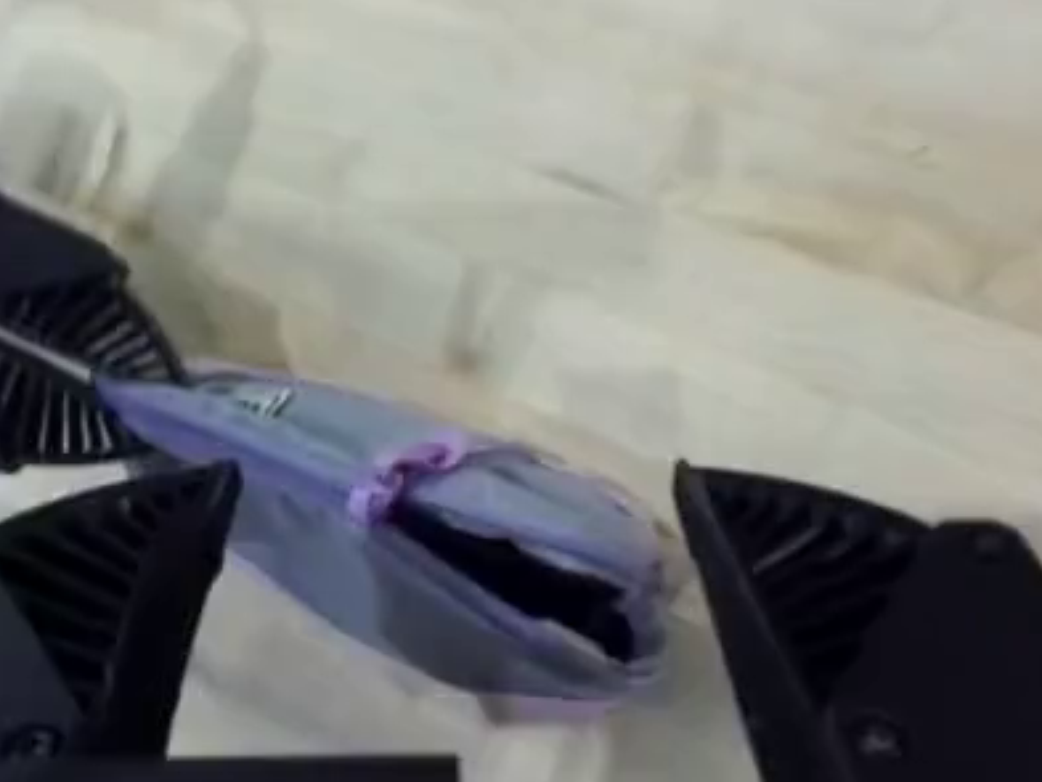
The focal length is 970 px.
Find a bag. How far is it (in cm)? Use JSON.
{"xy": [473, 555], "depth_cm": 29.5}
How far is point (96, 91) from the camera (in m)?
0.46
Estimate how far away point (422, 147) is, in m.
0.41
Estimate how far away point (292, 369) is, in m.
0.41
